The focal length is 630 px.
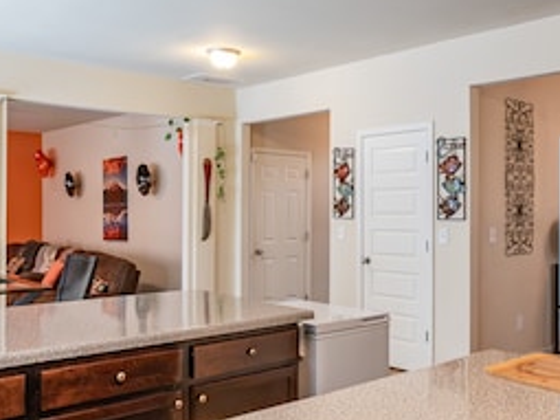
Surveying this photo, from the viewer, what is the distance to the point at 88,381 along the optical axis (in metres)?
2.13

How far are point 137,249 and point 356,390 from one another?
6.69 metres

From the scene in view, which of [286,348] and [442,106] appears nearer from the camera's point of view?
[286,348]

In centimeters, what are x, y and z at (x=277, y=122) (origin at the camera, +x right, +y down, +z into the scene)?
(0, -96, 693)

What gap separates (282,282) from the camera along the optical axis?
7.05 meters

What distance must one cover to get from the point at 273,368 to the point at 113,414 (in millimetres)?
679

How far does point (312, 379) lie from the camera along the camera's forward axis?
2.72 meters

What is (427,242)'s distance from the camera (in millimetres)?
4851

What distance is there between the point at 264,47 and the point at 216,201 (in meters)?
2.02

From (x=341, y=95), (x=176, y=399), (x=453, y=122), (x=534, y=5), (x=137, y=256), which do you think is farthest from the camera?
(x=137, y=256)

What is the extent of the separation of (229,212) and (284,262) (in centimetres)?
92

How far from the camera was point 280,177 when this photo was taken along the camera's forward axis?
23.3 ft

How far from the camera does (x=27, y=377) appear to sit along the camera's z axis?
6.59 feet

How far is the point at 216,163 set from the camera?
6.52 m

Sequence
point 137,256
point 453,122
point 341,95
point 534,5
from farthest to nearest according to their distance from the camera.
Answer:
point 137,256, point 341,95, point 453,122, point 534,5

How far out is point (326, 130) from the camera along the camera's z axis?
7.54 metres

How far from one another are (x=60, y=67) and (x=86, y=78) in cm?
24

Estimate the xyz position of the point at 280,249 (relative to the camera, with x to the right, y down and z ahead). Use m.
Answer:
(0.03, 0.44, 7.02)

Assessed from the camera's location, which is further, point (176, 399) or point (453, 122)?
point (453, 122)

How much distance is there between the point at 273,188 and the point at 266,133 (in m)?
0.61

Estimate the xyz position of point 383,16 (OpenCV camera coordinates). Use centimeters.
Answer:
(71, -130, 417)

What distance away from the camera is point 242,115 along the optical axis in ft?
21.9

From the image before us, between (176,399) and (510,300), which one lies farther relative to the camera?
(510,300)
